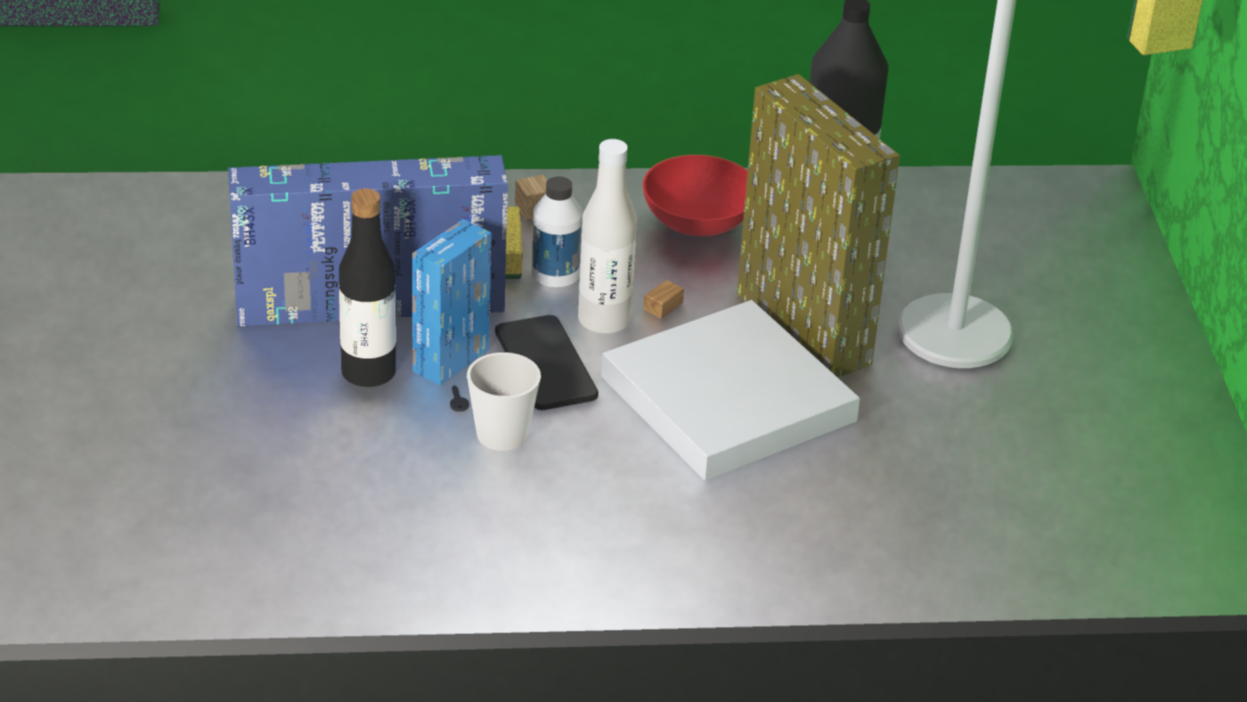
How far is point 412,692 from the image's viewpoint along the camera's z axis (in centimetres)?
228.6

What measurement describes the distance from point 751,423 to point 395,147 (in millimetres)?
1880

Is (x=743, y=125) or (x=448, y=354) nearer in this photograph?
(x=448, y=354)

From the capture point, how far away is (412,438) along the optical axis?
277.8 centimetres

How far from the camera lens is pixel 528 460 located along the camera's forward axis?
275.9 centimetres

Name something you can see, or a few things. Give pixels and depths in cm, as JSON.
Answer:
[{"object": "bottle", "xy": [557, 235], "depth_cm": 296.2}, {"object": "phone", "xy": [550, 360], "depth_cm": 288.3}]

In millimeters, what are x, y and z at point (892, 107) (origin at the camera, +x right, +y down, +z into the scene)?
(485, -440, 4700)

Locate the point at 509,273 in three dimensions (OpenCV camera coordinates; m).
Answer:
(-0.132, -0.089, 3.011)

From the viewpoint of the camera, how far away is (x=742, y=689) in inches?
91.27

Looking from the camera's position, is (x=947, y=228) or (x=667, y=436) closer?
(x=667, y=436)

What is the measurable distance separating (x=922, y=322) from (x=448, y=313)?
0.55 m

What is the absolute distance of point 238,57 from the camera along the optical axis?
15.526ft

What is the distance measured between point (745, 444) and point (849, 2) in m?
0.54

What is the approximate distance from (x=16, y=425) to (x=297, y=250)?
35.7 centimetres

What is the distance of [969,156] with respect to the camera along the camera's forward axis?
15.040 ft

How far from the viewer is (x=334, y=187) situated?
2.83m

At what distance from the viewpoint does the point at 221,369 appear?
9.374 feet
